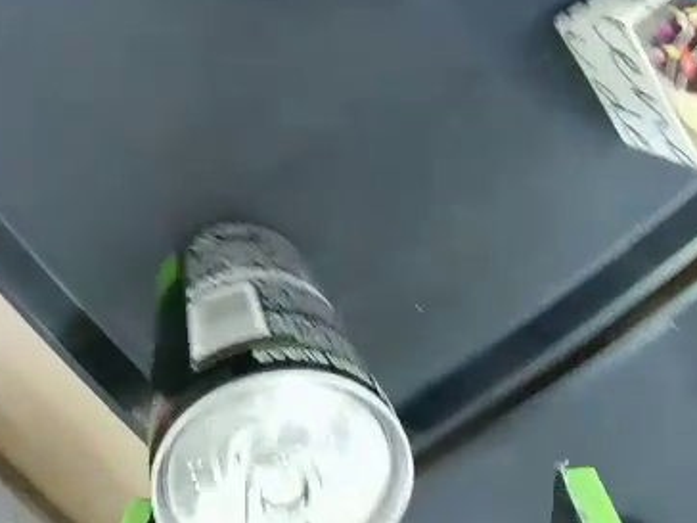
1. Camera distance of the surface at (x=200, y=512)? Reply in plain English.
It's about 0.121 m away.
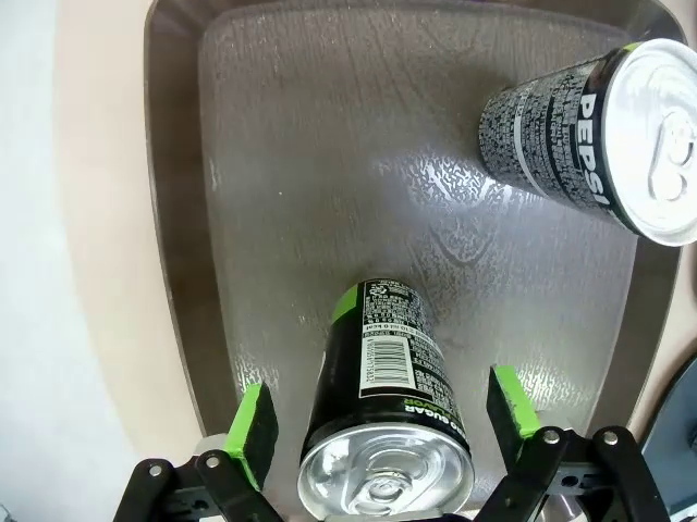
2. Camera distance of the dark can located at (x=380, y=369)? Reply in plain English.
It's about 0.120 m away.
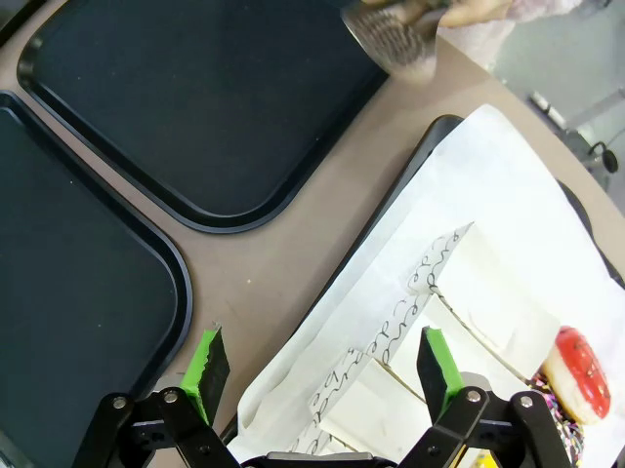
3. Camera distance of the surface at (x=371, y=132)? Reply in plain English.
It's about 0.240 m away.
